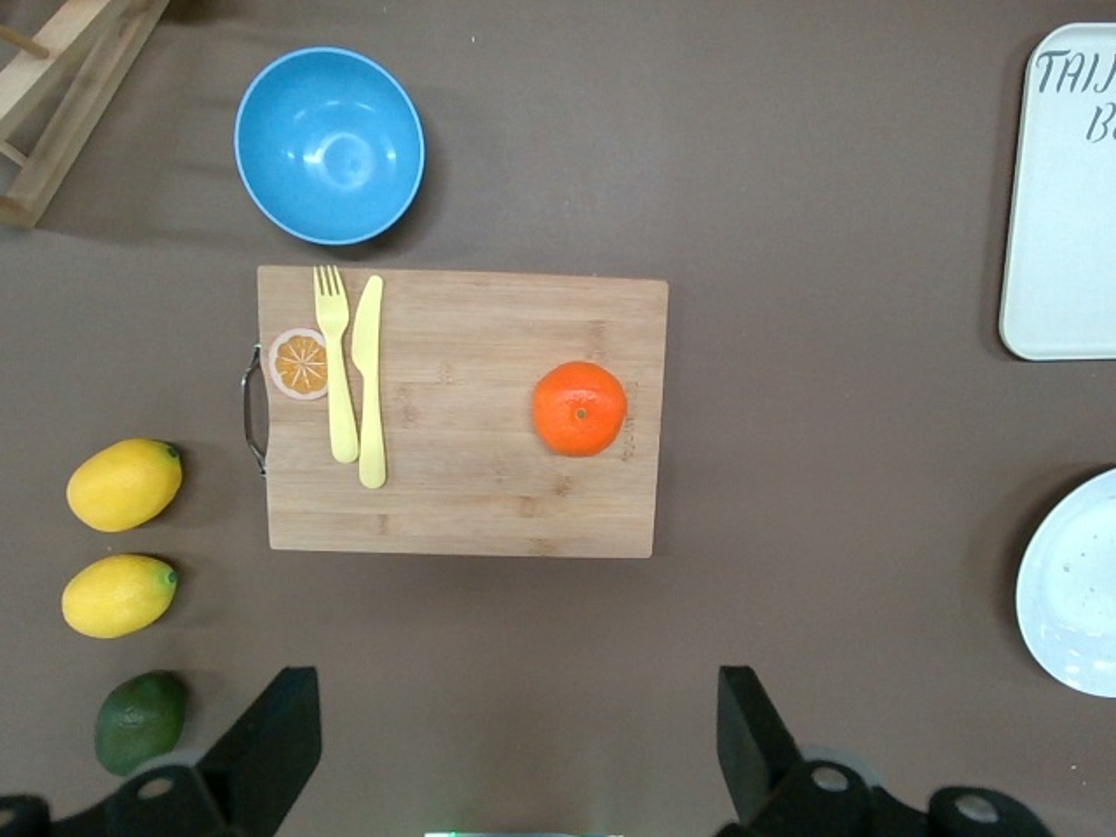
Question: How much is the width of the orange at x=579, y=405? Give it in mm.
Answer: 71 mm.

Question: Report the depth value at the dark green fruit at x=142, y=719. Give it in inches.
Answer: 21.6 in.

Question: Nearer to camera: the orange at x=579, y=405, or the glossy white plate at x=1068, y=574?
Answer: The orange.

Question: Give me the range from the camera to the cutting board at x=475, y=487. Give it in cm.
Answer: 56.8 cm.

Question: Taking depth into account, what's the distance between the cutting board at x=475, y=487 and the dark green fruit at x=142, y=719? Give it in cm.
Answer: 33.1 cm.

